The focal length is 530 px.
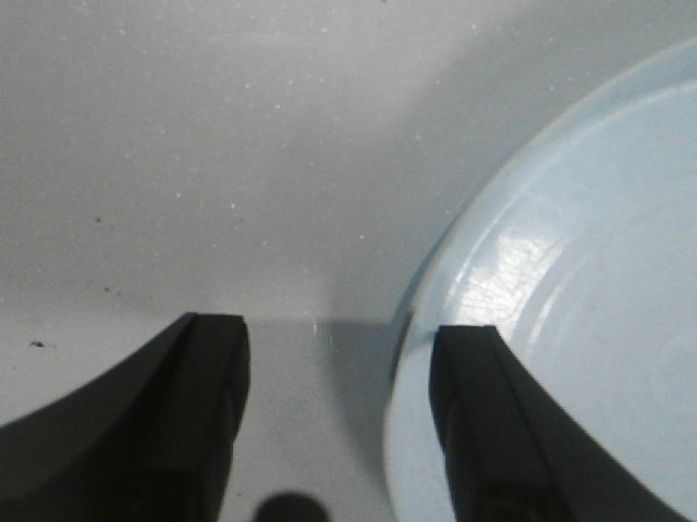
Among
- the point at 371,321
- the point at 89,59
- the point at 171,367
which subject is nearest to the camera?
the point at 171,367

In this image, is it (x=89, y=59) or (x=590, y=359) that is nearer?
(x=89, y=59)

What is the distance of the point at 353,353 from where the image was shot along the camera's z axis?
138 millimetres

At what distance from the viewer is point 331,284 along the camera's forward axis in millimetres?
132

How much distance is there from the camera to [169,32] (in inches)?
4.47

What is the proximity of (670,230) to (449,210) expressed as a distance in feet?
0.19

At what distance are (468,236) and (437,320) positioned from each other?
23 mm

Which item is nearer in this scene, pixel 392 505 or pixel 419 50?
pixel 419 50

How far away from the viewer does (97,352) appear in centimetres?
13.2

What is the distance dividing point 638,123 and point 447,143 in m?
0.05

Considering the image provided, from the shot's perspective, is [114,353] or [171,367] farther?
[114,353]

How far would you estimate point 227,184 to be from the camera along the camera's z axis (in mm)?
123

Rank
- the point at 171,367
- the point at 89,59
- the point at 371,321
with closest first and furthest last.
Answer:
1. the point at 171,367
2. the point at 89,59
3. the point at 371,321

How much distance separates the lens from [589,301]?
0.14m

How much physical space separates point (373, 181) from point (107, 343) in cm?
7.6

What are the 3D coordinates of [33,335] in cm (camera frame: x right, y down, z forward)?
(-7.6, 2.4, 12.9)

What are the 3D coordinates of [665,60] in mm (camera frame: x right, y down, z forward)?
(73, -41, 125)

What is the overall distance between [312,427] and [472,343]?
5.8 cm

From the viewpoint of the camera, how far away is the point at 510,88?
0.12m

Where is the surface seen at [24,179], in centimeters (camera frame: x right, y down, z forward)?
(-7.2, -1.3, 11.9)

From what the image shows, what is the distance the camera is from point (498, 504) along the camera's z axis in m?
0.07

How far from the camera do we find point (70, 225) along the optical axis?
0.402ft

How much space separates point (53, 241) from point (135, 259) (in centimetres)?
1.8
